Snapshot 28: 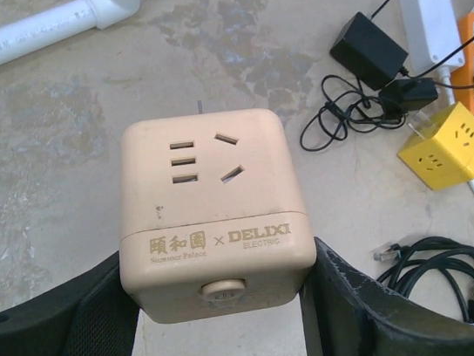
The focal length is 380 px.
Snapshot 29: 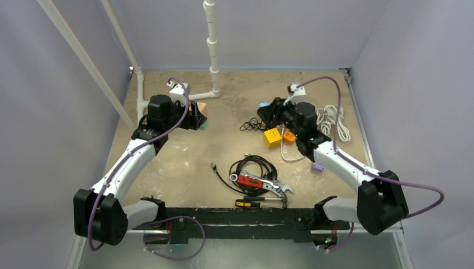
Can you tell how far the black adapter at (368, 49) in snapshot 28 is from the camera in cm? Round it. 39
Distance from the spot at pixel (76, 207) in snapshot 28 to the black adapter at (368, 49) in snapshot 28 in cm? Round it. 32
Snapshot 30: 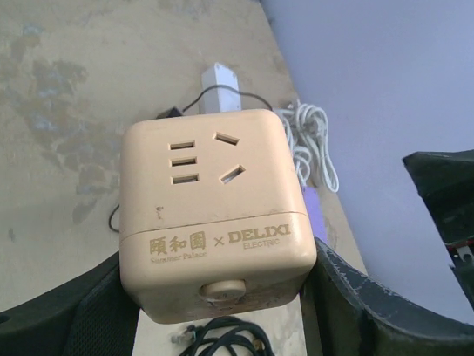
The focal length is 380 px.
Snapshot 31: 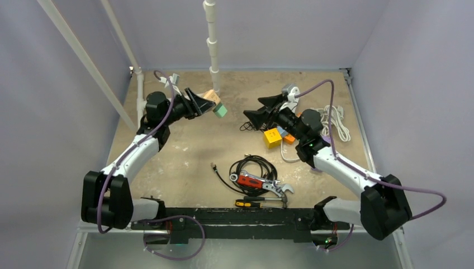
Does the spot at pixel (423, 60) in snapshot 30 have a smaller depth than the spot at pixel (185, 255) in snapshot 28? no
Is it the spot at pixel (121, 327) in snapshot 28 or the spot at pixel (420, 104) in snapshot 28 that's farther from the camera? spot at pixel (420, 104) in snapshot 28
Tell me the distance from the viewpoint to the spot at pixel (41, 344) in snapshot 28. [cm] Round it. 7
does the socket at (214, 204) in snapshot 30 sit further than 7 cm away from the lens yes
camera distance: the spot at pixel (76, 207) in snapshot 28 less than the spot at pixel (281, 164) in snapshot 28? no
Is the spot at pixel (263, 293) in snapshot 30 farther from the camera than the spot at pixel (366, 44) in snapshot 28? no
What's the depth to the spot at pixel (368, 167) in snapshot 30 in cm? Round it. 81
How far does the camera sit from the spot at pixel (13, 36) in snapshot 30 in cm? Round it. 36
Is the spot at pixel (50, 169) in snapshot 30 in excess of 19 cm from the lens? yes
